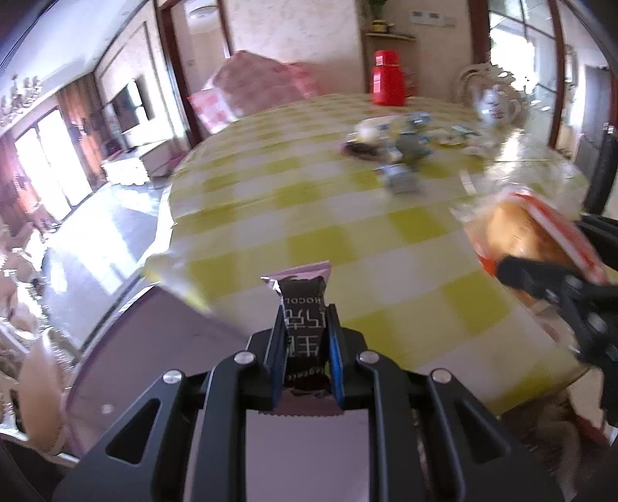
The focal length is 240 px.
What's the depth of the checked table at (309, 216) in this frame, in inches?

10.9 in

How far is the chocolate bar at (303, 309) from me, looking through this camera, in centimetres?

11.0 cm

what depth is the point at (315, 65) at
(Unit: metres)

1.216 m

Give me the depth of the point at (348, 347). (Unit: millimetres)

88 mm

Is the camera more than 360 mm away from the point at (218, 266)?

no

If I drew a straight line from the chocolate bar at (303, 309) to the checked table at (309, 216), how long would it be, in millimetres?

180 mm

